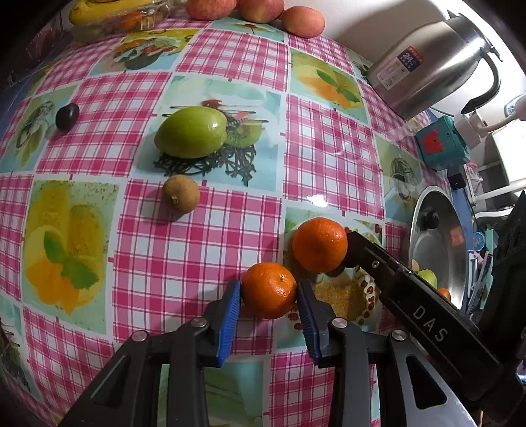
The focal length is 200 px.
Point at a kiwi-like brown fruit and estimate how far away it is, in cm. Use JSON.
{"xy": [181, 193], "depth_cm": 11.3}
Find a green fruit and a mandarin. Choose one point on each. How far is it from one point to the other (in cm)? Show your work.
Green fruit: at (191, 131), depth ≈ 11.2 cm
Mandarin: at (269, 290), depth ≈ 10.9 cm
Gap across the image ≈ 10.8 cm
Depth gap = 11.2 - 10.9 = 0.3 cm
Distance = √(gap across the image² + depth gap²) = √(10.8² + 0.3²) = 10.8 cm
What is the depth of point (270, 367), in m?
0.134
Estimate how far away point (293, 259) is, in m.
0.154
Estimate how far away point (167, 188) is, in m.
0.112
